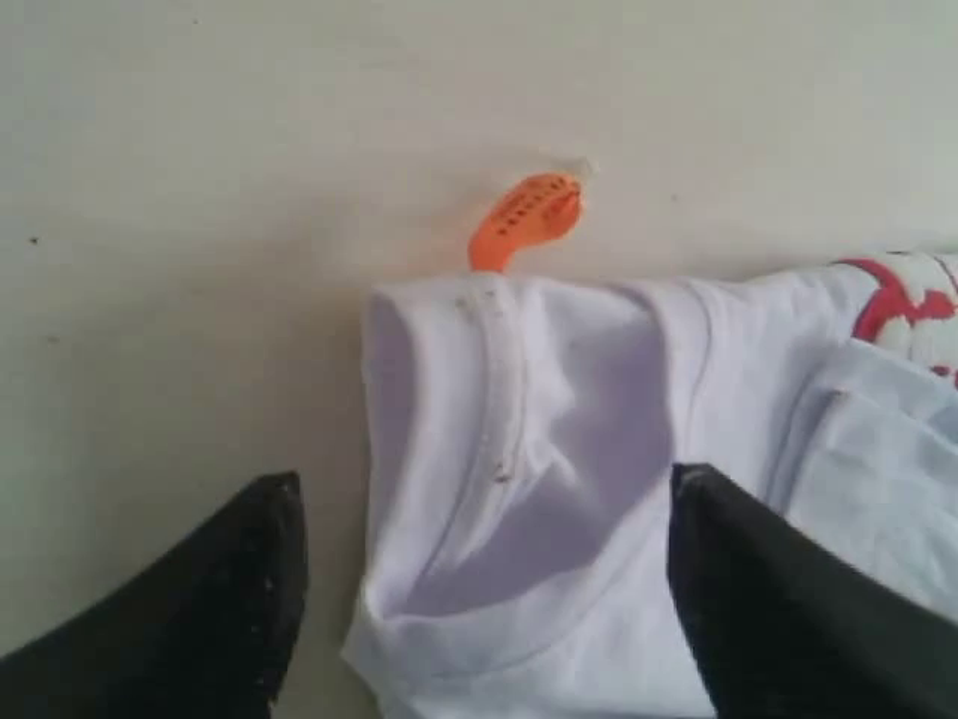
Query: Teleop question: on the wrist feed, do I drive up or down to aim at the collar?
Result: Up
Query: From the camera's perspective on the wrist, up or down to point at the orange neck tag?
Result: Up
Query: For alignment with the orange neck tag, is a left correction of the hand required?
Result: No
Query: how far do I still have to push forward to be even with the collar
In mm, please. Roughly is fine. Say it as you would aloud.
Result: Thirty-four millimetres
